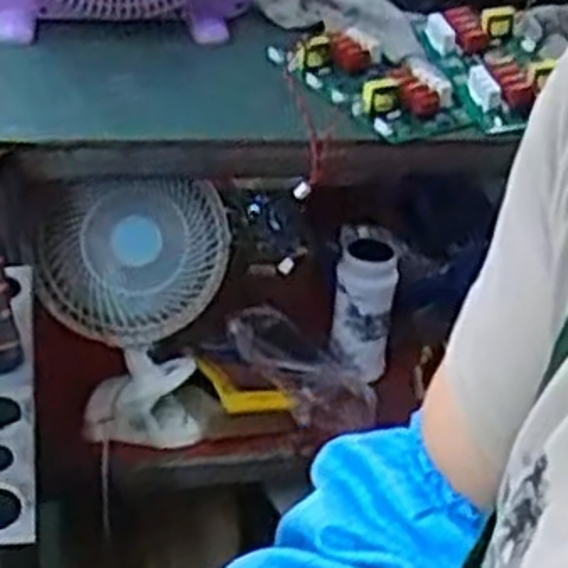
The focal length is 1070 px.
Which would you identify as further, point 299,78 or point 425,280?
point 425,280

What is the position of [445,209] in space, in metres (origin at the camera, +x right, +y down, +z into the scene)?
(0.236, -0.108, 1.555)

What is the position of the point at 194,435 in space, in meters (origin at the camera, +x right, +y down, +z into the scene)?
(-0.100, 0.171, 1.232)

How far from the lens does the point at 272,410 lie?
1239 millimetres

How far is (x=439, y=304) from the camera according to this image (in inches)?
57.63

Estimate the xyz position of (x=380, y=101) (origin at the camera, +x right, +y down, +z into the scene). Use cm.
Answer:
(9.5, -18.0, 105.2)

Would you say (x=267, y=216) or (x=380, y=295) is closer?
(x=380, y=295)

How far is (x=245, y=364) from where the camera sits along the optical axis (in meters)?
1.267

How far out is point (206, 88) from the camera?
1076mm

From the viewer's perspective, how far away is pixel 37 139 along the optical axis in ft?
3.157

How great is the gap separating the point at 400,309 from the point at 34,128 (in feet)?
2.120

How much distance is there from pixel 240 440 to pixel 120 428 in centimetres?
13.5

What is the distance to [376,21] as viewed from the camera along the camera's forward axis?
117.3 centimetres

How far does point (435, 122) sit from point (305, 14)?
9.54 inches

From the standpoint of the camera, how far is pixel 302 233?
1.493 metres

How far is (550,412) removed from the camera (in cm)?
28.0

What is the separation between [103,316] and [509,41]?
0.532m

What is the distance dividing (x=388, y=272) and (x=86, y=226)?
1.251 feet

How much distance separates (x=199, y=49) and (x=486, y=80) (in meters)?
0.309

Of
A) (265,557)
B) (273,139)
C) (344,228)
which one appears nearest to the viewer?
(265,557)

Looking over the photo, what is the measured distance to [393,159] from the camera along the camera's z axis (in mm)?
1056

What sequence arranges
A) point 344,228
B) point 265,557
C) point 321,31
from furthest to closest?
point 344,228 > point 321,31 > point 265,557
